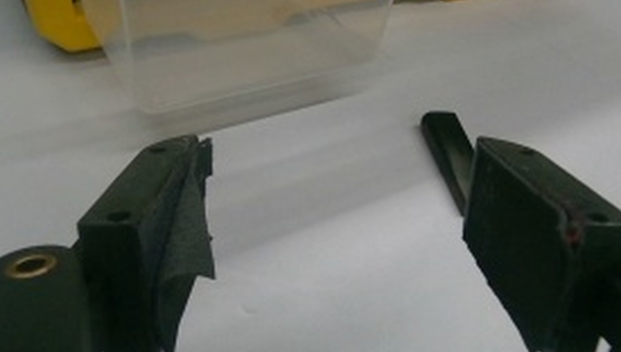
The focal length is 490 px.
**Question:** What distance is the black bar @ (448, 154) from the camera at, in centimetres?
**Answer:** 22.1 cm from the camera.

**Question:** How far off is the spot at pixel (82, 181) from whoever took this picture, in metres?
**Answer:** It's roughly 0.189 m from the lens.

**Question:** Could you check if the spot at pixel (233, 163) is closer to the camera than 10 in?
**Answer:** Yes.

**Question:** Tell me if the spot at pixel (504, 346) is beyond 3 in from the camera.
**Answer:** Yes.

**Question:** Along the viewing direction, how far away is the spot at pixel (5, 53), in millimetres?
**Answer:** Approximately 243 mm.

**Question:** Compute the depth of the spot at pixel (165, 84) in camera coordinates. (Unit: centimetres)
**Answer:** Its depth is about 18.4 cm.

